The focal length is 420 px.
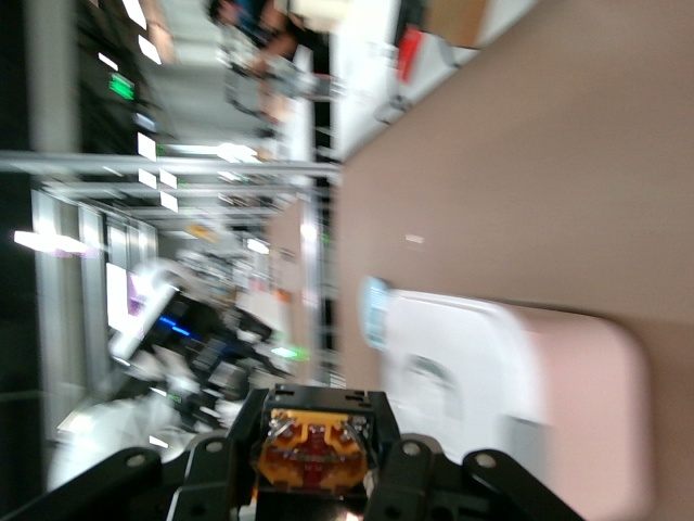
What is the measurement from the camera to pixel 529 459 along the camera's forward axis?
335mm

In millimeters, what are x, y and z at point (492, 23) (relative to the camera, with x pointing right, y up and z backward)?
(202, 338, -588)

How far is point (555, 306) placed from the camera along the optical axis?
0.49 metres

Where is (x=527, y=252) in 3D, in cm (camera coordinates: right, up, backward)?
(22.8, 1.3, -53.6)

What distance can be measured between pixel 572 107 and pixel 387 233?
0.58 m

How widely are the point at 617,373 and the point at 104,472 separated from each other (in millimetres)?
418

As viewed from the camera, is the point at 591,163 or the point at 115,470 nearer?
the point at 115,470

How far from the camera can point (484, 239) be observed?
629 mm

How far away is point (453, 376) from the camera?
425 millimetres

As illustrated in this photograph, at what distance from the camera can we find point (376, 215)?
1085mm

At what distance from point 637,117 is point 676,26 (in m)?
0.07

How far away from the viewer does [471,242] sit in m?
0.66

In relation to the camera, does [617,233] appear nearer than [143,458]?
No

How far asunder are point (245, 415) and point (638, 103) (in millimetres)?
434

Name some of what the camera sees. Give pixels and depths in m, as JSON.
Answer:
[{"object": "orange switch", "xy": [311, 454], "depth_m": 0.138}]

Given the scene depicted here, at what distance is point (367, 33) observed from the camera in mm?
1120

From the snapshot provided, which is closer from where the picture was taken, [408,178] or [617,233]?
[617,233]

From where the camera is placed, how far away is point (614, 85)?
1.331 ft
